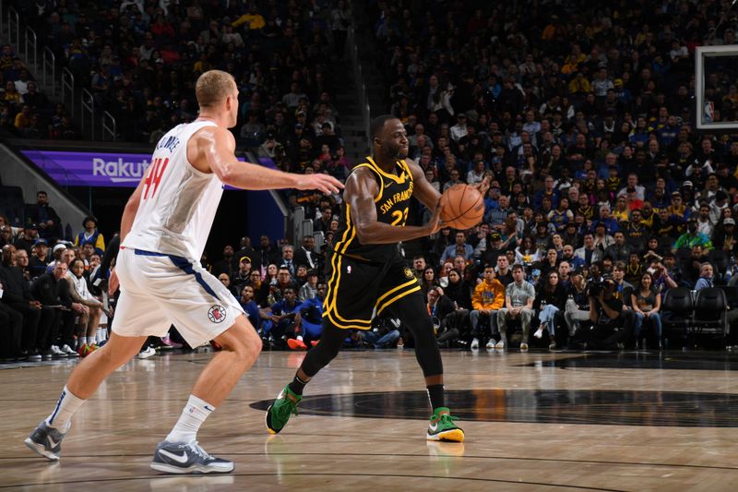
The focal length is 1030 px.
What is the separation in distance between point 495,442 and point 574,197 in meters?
12.6

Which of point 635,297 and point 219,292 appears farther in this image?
point 635,297

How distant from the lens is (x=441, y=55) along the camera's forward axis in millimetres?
23000

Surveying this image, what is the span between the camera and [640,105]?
66.3ft

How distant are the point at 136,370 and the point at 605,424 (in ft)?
22.5

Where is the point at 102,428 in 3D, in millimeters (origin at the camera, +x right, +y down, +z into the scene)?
(-1739, 1194, 6750)

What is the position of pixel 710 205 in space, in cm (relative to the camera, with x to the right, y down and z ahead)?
(560, -67, 1694)

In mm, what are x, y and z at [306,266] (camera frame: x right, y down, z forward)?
(-1062, 346, 17625)

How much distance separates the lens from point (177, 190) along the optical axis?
523 centimetres

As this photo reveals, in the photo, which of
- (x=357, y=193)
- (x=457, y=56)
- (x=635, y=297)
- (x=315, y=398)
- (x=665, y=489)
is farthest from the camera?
(x=457, y=56)

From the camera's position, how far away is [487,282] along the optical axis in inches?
647

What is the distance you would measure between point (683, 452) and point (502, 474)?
1201 millimetres

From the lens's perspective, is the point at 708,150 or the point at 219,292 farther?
the point at 708,150

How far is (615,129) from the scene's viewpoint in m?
19.8

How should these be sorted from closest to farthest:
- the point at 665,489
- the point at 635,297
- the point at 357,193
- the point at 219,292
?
the point at 665,489 → the point at 219,292 → the point at 357,193 → the point at 635,297

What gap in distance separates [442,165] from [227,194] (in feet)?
15.8

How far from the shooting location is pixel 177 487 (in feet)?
15.2

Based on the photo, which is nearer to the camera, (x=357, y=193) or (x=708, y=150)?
(x=357, y=193)

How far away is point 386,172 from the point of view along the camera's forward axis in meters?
6.52

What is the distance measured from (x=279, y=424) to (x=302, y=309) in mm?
10154

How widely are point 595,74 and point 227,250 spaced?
8.44 meters

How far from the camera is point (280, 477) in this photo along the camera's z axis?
483 centimetres

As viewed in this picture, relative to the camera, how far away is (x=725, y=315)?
1500cm
